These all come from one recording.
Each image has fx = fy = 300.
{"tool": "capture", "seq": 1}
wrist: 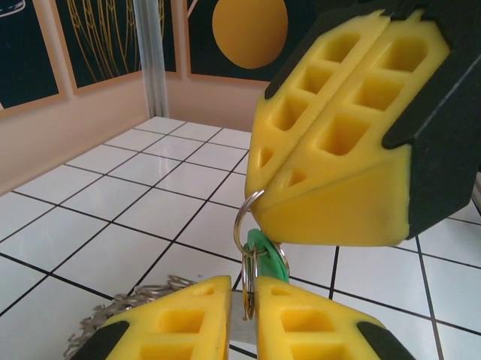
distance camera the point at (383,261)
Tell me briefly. I'd say 14.2 in.
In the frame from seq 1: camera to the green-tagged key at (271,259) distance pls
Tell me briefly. About 3.7 in from the camera.
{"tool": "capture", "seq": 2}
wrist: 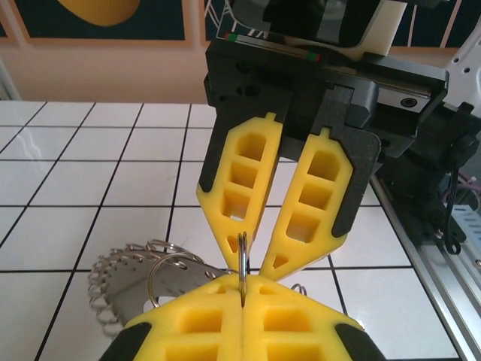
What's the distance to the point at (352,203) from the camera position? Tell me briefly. I'd estimate 4.2 in.
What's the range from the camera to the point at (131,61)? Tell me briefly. Estimated at 24.5 in.
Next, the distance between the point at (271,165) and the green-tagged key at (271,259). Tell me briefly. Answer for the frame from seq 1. Close to 1.2 in.
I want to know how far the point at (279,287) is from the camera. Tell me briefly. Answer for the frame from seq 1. Close to 3.2 in.
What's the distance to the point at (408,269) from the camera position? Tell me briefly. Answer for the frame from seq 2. Roughly 13.9 in.
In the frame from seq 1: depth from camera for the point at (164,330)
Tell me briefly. Looks like 2.8 in.
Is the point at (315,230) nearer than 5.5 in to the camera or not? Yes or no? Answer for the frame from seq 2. Yes.
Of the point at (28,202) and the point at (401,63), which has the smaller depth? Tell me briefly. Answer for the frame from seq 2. The closer one is the point at (401,63).
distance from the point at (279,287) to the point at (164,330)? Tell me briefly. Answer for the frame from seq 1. Close to 1.3 in.
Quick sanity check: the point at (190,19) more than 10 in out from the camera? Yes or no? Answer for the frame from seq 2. Yes.
